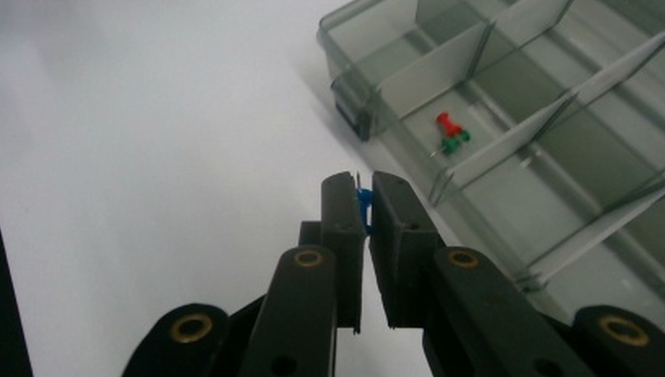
[request] Is it the surface at x=572, y=36 or the surface at x=638, y=304 that's closer to the camera?
[reply] Out of the surface at x=572, y=36 and the surface at x=638, y=304, closest to the camera is the surface at x=638, y=304.
[request] The surface at x=413, y=288 to the surface at x=572, y=36, how far?
[reply] The distance from the surface at x=413, y=288 to the surface at x=572, y=36 is 8.0 in.
[request] From this vantage point, how far off is the surface at x=48, y=54?
[reply] Relative to the camera, the surface at x=48, y=54 sits at a depth of 9.3 in.
[request] Range to the surface at x=383, y=54?
[reply] The image puts the surface at x=383, y=54 at a depth of 8.2 in.
